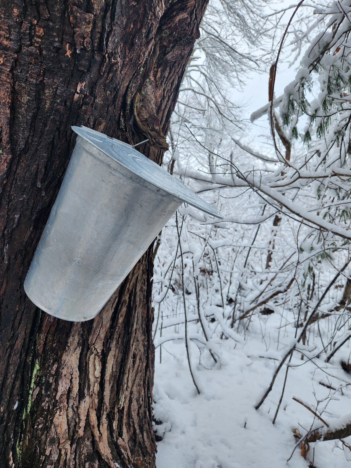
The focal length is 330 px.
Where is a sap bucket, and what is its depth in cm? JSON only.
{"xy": [101, 225], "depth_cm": 52.9}
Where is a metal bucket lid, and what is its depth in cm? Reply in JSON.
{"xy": [143, 167], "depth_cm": 52.6}
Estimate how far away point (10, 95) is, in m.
0.53
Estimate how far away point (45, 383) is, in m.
0.62
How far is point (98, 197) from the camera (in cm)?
52.0
